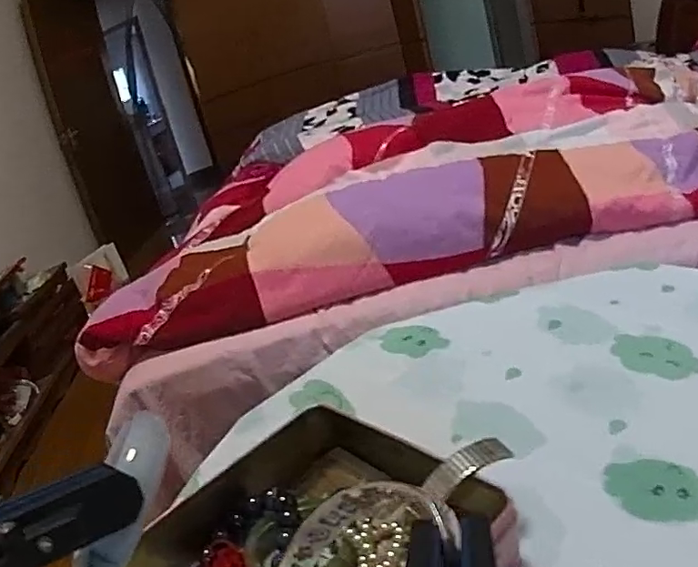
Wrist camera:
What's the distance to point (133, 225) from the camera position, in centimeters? about 371.3 cm
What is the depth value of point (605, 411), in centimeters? about 31.5 cm
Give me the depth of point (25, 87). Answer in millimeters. about 2753 mm
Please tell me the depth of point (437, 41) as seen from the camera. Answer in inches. about 145.4 in
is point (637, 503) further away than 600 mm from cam no
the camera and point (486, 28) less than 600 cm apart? yes
